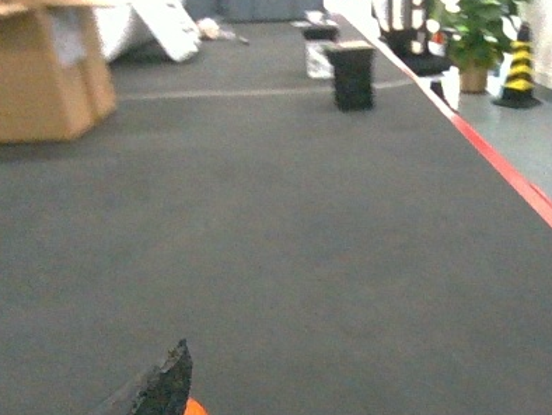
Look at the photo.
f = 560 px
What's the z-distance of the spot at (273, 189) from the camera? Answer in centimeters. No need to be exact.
The spot at (273, 189) sits about 87 centimeters away.
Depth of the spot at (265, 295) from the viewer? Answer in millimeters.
Estimated at 601 millimeters.
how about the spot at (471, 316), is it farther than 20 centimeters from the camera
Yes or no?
yes
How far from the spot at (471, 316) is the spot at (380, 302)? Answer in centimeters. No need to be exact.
9 centimeters
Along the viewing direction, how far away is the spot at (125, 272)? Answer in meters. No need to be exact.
0.67 meters from the camera.
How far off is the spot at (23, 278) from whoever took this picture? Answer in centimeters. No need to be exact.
Roughly 68 centimeters from the viewpoint.
